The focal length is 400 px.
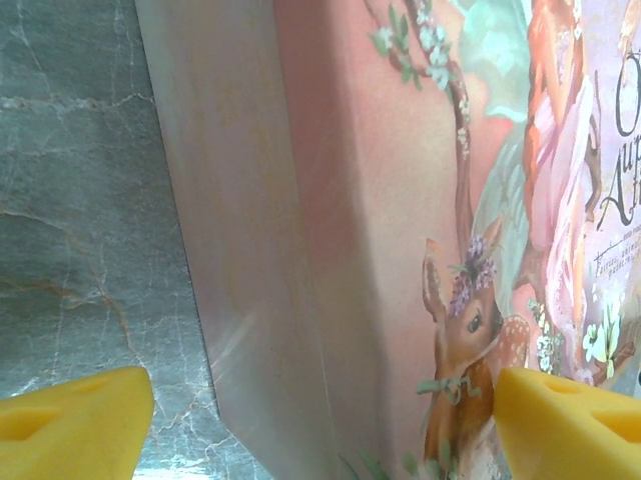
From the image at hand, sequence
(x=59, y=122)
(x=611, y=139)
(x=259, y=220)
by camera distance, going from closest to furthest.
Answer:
(x=259, y=220), (x=59, y=122), (x=611, y=139)

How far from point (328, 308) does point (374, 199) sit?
0.022 m

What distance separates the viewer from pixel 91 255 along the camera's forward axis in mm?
111

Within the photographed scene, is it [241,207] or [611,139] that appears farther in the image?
[611,139]

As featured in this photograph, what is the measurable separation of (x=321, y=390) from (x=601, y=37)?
0.122 metres

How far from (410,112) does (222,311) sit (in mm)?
78

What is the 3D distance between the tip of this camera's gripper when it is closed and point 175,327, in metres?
0.059

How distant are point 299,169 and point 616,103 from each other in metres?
0.117

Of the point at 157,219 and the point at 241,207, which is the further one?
the point at 157,219

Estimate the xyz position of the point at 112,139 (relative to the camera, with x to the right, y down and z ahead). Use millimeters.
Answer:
(-58, -29, 112)

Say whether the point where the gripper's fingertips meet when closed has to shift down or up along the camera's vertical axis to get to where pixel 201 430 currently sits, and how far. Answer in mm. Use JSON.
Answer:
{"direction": "down", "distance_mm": 33}

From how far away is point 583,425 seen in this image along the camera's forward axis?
6.4 cm

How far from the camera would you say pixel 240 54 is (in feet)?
0.241

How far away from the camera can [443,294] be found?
7.4 cm

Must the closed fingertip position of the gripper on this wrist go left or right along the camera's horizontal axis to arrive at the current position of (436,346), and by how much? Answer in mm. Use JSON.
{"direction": "right", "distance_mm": 21}

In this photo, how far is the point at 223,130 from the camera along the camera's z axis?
8.6 centimetres

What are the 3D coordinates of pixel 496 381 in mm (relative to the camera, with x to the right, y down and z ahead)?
(42, 33, 92)

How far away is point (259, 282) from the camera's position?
0.297 ft

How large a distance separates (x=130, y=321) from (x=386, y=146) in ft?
0.321

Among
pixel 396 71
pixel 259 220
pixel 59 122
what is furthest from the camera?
pixel 59 122

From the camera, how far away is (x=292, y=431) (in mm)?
94

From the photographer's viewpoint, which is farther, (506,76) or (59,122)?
(59,122)

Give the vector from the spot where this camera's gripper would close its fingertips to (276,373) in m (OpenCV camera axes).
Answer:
(-0.010, -0.003, 0.000)

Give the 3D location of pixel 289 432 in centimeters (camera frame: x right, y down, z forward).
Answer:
(-0.6, 4.7, 9.5)

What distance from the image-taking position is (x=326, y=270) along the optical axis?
0.069m

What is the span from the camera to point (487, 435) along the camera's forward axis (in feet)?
0.297

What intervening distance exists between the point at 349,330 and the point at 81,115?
3.69 inches
